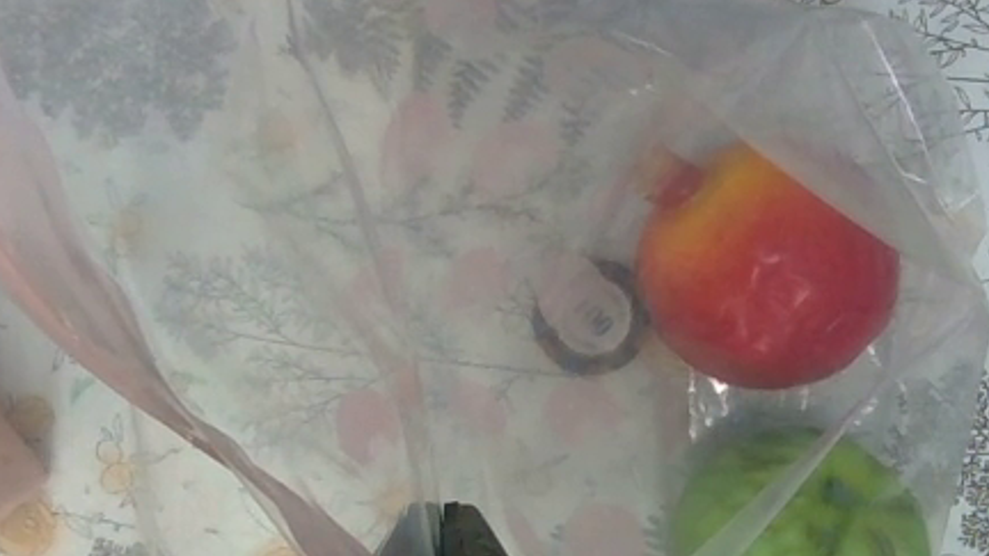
- Which side edge of the frame is the red apple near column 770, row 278 closest to: left or right?
= right
- Is it true that the red apple is anywhere but the left half of the image?
= yes
